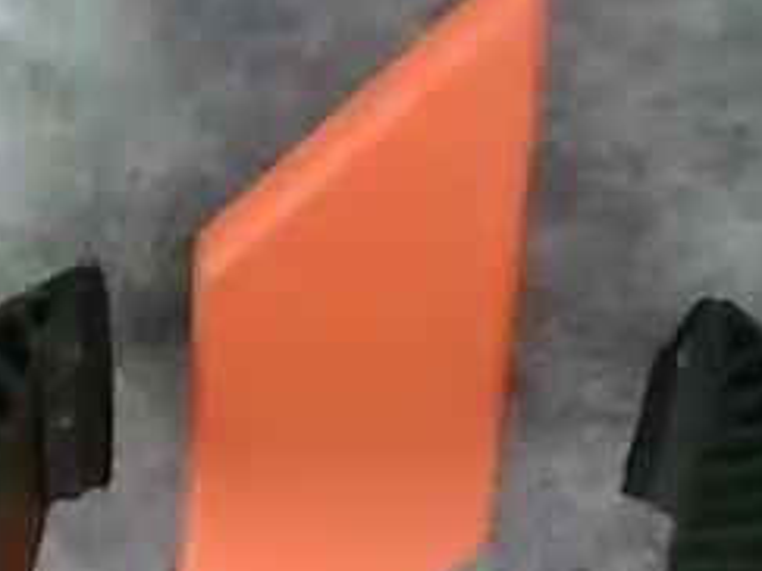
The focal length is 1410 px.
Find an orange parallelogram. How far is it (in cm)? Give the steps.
Pixel: (352, 318)
Edges: (195, 352), (506, 387)
Span in the image = sqrt((506 - 195)^2 + (387 - 352)^2) = 313 px
Actual span: about 2.6 cm
Distance from the camera = focal length * actual span / span in the image = 1410 * 2.6 / 313 = 11.7 cm
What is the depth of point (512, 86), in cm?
11.1
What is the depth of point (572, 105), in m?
0.120
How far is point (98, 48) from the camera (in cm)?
11.9
